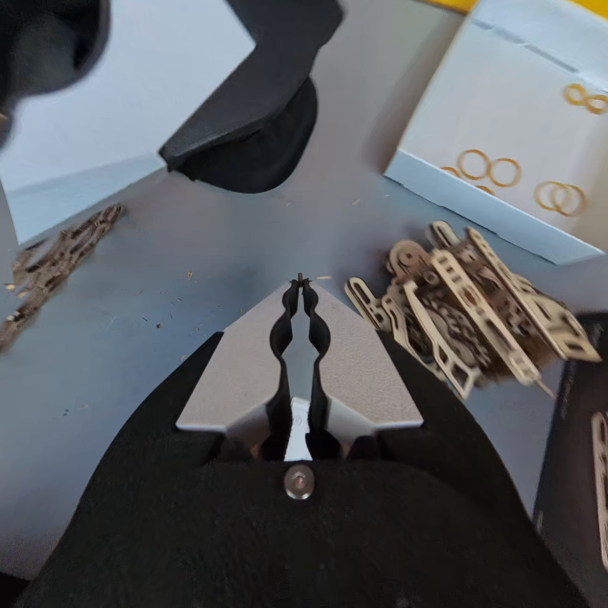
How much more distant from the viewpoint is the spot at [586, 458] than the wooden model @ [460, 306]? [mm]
It's 32mm deeper.

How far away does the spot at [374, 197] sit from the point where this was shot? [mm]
It's 220mm away.

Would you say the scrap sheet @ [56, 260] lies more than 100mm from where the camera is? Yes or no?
yes

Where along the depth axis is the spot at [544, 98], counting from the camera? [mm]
It's about 233mm away.

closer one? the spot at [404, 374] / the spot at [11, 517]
Pretty sure it's the spot at [404, 374].

